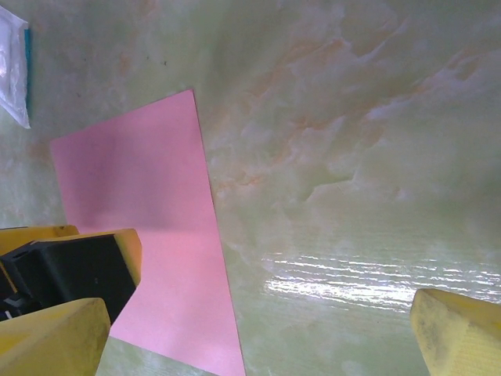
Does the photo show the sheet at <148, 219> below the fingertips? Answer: No.
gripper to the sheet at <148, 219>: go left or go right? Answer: Left.
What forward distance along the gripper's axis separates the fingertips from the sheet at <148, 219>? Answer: About 13.0 centimetres.
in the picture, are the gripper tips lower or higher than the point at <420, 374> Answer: Higher.
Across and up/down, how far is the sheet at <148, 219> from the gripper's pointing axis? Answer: Left: 8.1 centimetres and down: 4.6 centimetres.
